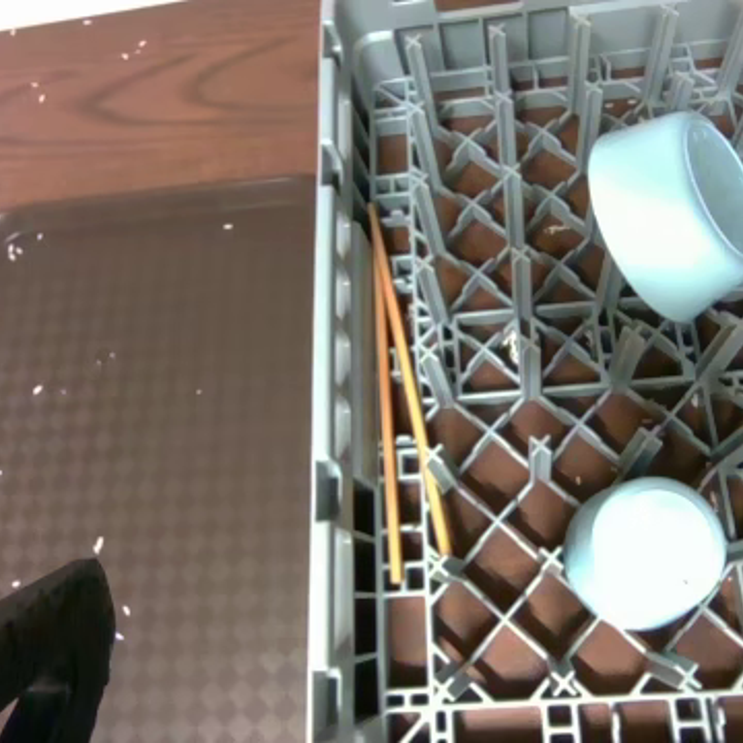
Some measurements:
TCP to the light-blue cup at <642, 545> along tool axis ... 16.0 centimeters
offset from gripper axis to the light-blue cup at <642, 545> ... right 8.0 centimeters, down 11.9 centimeters
